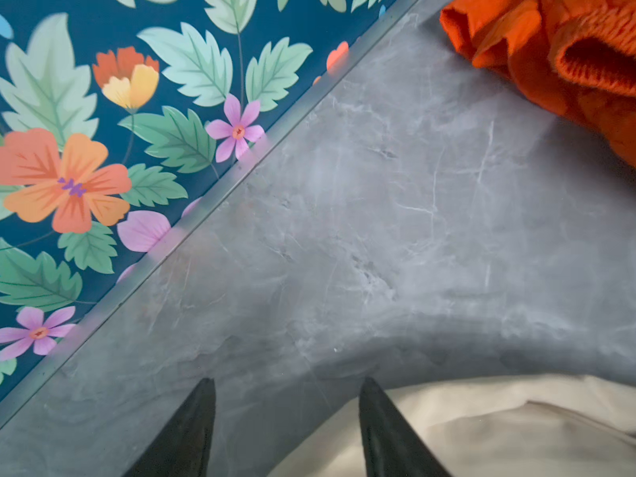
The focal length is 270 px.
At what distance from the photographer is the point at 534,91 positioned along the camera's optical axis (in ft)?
0.657

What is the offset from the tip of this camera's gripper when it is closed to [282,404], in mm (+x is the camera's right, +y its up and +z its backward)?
(-11, -44, -70)

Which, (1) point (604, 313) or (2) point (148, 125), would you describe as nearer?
(1) point (604, 313)

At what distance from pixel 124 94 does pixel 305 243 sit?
156 mm

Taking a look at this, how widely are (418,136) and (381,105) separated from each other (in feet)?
0.143

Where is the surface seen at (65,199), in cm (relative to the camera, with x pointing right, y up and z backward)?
(-18.3, 2.6, -17.3)

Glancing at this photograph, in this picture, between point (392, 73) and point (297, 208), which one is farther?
point (392, 73)

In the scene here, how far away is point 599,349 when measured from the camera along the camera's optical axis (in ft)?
0.490

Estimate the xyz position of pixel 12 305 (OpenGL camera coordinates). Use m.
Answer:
(-0.240, -0.049, -0.182)

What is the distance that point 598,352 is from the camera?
14.9 centimetres

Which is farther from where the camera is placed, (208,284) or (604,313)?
(208,284)

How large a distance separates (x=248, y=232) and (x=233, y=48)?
13.5cm

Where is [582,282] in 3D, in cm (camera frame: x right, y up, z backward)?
(14.1, -2.2, -16.1)

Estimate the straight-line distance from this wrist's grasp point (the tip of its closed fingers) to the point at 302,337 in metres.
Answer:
0.083

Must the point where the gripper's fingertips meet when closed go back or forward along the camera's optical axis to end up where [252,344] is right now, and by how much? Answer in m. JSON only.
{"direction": "forward", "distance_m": 0.086}

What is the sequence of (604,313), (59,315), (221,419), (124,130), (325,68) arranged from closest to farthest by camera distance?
1. (221,419)
2. (604,313)
3. (124,130)
4. (59,315)
5. (325,68)

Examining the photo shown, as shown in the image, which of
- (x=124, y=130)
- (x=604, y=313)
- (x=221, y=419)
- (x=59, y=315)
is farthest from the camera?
(x=59, y=315)

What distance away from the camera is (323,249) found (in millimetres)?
194

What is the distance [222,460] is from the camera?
0.077m

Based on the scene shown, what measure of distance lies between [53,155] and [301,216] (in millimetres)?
170

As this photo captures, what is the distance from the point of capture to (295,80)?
10.33 inches

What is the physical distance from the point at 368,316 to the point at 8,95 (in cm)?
23.8

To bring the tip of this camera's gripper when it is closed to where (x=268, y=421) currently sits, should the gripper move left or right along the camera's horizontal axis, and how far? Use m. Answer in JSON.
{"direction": "left", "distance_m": 0.020}

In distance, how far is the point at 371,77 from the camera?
24.6 centimetres

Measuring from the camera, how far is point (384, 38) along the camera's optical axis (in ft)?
0.852

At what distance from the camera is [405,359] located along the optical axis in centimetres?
16.1

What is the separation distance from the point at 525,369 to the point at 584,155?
131 mm
